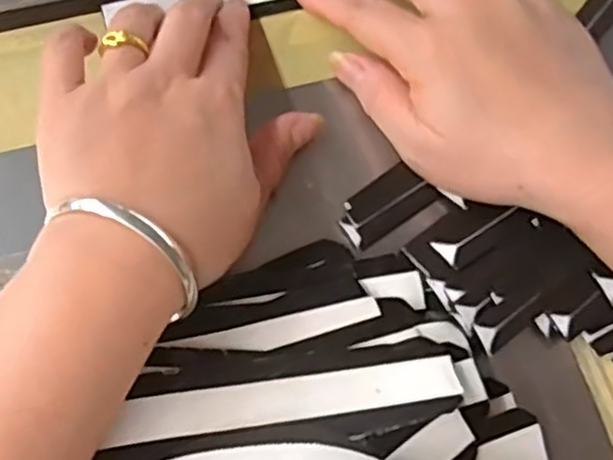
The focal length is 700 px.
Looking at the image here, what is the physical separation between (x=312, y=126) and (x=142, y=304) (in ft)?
0.388

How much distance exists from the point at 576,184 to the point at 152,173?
153mm

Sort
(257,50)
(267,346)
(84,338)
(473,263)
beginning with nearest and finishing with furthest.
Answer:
(84,338) → (267,346) → (473,263) → (257,50)

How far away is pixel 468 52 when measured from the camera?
10.93 inches

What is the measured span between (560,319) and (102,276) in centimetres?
18.3

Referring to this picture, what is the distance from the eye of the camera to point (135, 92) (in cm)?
25.0

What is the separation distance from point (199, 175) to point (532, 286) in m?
0.141

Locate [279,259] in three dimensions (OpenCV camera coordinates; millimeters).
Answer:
(-12, 12, 291)

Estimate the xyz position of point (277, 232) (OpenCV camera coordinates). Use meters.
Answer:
(-0.013, 0.001, 0.298)

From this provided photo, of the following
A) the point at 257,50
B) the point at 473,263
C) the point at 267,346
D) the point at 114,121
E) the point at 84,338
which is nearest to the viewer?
the point at 84,338

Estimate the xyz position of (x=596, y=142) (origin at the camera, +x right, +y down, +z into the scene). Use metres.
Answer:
(0.102, -0.032, 0.271)

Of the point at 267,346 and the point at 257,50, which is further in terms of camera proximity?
the point at 257,50

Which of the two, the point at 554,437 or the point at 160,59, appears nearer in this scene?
the point at 160,59

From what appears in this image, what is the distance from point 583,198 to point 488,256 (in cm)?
4.2

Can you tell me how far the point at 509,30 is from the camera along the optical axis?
0.283 m

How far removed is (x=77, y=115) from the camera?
9.60 inches

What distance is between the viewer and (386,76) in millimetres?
302

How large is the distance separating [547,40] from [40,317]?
0.706ft

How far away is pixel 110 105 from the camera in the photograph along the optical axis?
0.246m

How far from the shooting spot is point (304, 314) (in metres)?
0.278

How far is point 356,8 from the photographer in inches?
11.98

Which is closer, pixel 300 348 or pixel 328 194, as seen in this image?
pixel 300 348

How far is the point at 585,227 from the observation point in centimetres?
28.0
